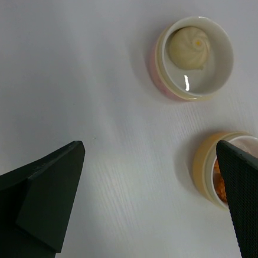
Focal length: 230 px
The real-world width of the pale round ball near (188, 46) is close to 5.8 cm.
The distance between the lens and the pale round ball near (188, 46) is 30.8 cm.
